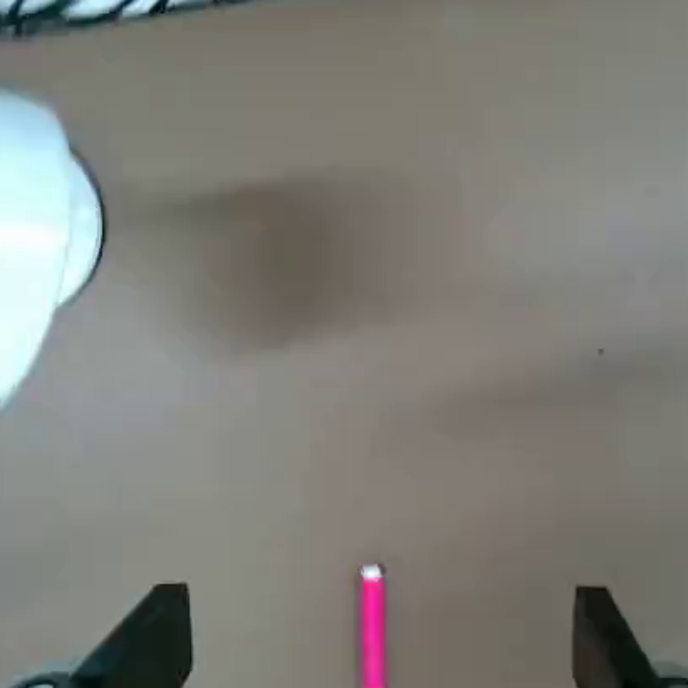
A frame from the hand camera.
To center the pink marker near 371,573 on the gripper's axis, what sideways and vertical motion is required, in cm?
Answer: It's 3.4 cm left and 13.3 cm down.
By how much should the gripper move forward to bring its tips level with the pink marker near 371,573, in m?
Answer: 0.321 m from the fingertips.
